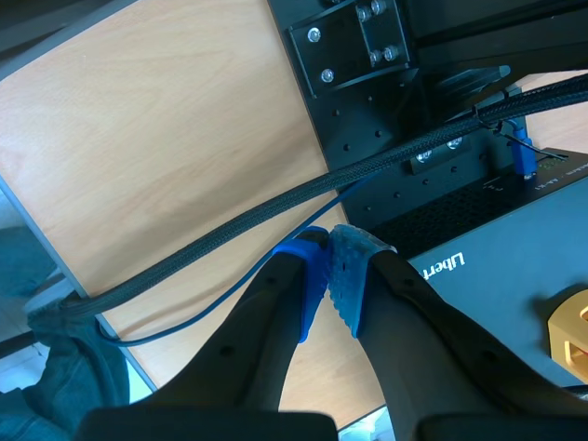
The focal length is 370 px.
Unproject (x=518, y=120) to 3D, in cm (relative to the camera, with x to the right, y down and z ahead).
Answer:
(20.2, -9.0, 32.7)

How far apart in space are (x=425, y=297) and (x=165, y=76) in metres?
0.268

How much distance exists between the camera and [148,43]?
27.2 cm

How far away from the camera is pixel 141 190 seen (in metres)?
0.303

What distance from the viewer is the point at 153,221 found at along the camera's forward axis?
0.314 metres

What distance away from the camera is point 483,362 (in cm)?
6.4

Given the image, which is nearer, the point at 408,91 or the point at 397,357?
the point at 397,357

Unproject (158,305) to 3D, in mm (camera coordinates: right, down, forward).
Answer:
(-126, 79, 339)

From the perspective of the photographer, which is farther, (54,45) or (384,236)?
(384,236)

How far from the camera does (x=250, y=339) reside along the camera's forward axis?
0.071 meters

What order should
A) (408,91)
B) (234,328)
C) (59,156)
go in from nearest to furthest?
(234,328) → (59,156) → (408,91)

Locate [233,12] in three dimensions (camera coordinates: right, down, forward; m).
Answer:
(-0.046, -0.156, 0.276)

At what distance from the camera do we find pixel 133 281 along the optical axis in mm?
302

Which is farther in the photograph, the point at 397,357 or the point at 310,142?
the point at 310,142

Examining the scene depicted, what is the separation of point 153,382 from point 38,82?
0.938 feet

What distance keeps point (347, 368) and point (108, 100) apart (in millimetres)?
352

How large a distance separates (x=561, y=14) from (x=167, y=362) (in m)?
0.387

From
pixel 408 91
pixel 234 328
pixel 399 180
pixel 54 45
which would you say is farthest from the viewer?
pixel 399 180

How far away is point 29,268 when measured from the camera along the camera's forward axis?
0.830 m

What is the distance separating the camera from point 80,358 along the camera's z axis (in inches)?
33.55

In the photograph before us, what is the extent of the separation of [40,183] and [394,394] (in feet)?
1.009

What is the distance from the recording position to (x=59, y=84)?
269mm
